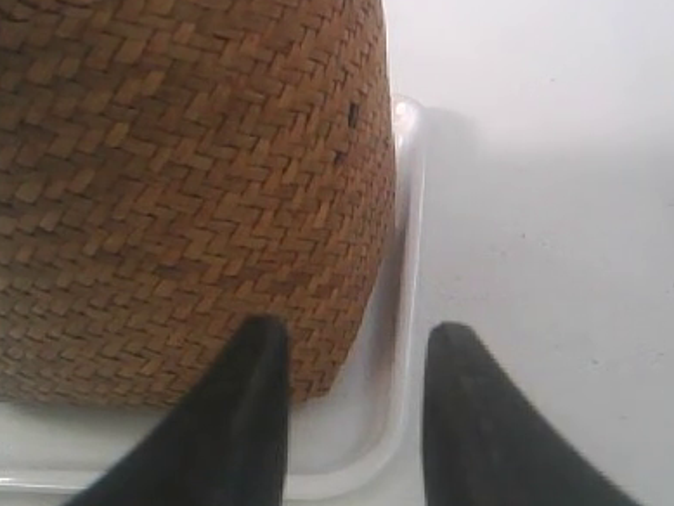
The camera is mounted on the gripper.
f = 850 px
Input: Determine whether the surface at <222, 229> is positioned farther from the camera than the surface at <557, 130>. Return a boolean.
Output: False
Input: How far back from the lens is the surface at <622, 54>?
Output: Approx. 20 inches.
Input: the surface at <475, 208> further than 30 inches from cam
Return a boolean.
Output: False
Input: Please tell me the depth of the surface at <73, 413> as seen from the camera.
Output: Approx. 14 inches.
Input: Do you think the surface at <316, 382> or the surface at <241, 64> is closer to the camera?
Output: The surface at <241, 64>.
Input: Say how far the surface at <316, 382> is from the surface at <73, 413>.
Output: Approx. 4 inches.
